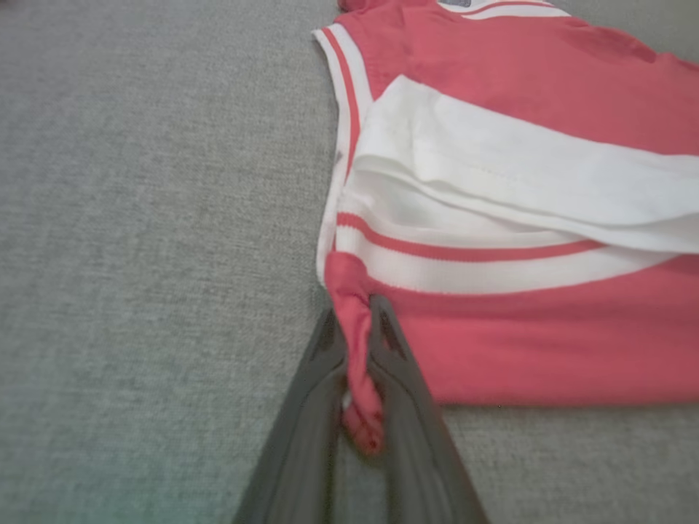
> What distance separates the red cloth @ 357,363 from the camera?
0.079m.
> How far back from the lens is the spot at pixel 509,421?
0.086m.
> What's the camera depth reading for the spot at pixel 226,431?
0.076m.
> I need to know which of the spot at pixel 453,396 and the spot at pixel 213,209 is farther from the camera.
The spot at pixel 213,209.
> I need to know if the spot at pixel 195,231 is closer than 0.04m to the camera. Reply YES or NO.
NO.
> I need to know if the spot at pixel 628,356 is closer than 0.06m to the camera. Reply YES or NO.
NO.
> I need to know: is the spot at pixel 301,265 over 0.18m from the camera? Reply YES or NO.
NO.
